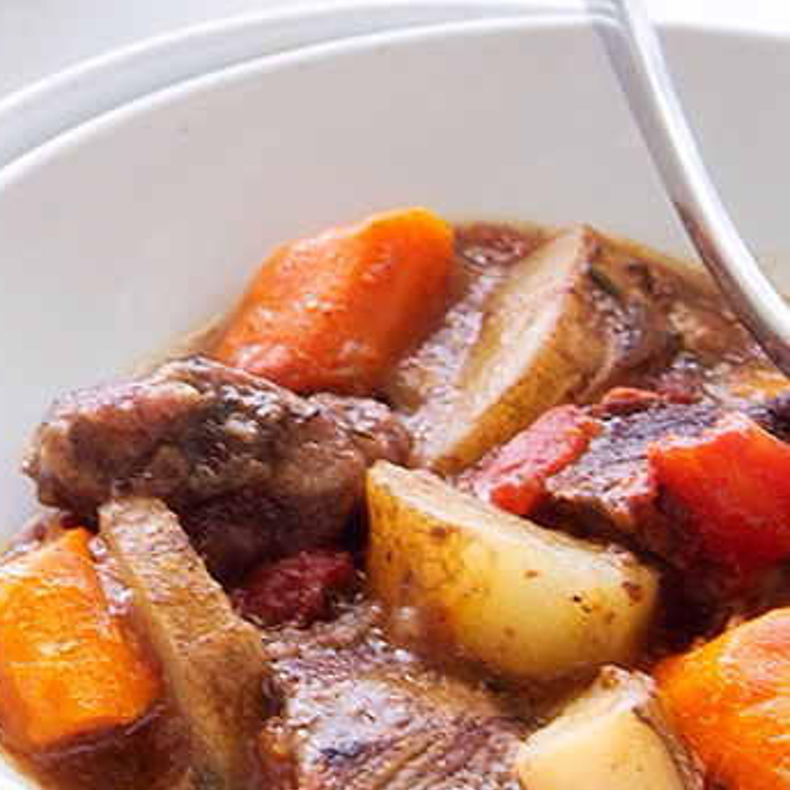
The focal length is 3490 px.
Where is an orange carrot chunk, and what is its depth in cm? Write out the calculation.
Location: (341, 301)
Edges: (223, 363), (451, 237)
Apparent size = √((451 - 223)² + (363 - 237)²) = 260 px
Real size ≈ 3.9 cm
Depth = focal length · real size / apparent size = 3490 · 3.9 / 260 = 52.4 cm
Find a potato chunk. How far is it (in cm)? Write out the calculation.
Location: (191, 634)
Edges: (132, 499), (244, 781)
Apparent size = √((244 - 132)² + (781 - 499)²) = 303 px
Real size ≈ 3.9 cm
Depth = focal length · real size / apparent size = 3490 · 3.9 / 303 = 44.9 cm
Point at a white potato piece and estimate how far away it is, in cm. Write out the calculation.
Location: (501, 582)
Edges: (370, 529), (644, 641)
Apparent size = √((644 - 370)² + (641 - 529)²) = 296 px
Real size ≈ 3.9 cm
Depth = focal length · real size / apparent size = 3490 · 3.9 / 296 = 46.0 cm
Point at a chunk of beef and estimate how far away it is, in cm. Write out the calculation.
Location: (207, 460)
Edges: (37, 432), (363, 485)
Apparent size = √((363 - 37)² + (485 - 432)²) = 330 px
Real size ≈ 4.5 cm
Depth = focal length · real size / apparent size = 3490 · 4.5 / 330 = 47.6 cm
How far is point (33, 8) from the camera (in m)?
0.630
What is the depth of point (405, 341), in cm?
52.1
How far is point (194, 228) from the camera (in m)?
0.529
